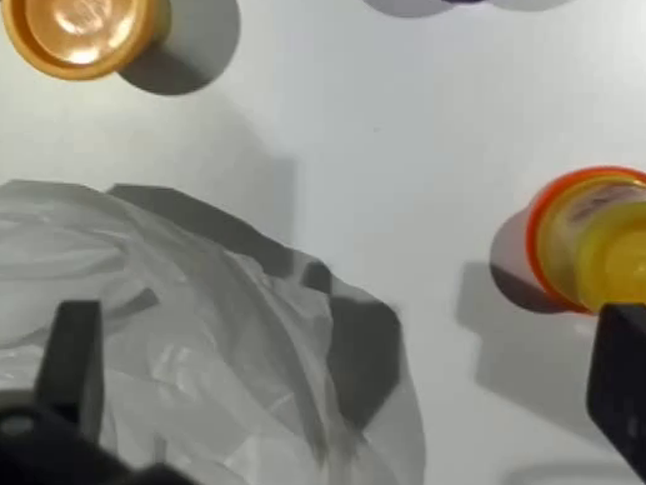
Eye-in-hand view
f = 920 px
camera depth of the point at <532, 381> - 35.0 centimetres
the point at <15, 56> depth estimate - 34.2 centimetres
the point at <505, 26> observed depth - 32.8 centimetres
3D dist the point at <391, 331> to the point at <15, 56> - 17.9 centimetres
